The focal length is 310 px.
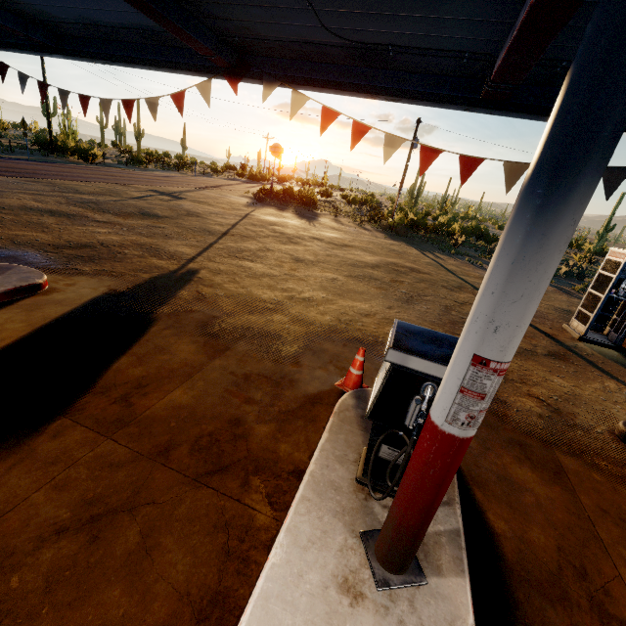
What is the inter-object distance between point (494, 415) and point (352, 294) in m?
5.13

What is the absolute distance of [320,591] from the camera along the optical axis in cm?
218

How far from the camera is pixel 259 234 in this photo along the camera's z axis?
14352mm

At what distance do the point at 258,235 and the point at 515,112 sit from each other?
37.7ft

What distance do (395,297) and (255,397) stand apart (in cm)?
670

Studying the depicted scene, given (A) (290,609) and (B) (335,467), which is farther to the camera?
(B) (335,467)

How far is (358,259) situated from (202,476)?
38.2 ft

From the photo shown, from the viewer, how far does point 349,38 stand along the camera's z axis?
11.3 ft

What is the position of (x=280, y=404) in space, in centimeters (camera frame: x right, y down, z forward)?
(-44, 123, 420)

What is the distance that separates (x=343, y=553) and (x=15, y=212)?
502 inches

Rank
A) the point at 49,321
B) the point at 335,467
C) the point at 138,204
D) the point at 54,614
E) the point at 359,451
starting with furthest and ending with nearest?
1. the point at 138,204
2. the point at 49,321
3. the point at 359,451
4. the point at 335,467
5. the point at 54,614

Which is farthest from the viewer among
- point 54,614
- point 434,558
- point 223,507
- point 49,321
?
point 49,321

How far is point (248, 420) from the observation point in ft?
12.6

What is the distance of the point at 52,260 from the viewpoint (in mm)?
7332

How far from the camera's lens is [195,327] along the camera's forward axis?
18.8 ft

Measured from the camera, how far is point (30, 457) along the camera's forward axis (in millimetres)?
2879

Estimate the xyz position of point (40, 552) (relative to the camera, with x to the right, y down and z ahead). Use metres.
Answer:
(-1.95, 1.72, 2.25)

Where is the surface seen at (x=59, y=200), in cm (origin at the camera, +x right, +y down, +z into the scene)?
(-979, -436, 1208)

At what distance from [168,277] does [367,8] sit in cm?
662

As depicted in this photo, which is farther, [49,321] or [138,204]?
[138,204]

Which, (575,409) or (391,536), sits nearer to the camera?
(391,536)

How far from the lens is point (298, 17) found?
3.22 meters

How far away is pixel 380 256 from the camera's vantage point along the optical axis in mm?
15203
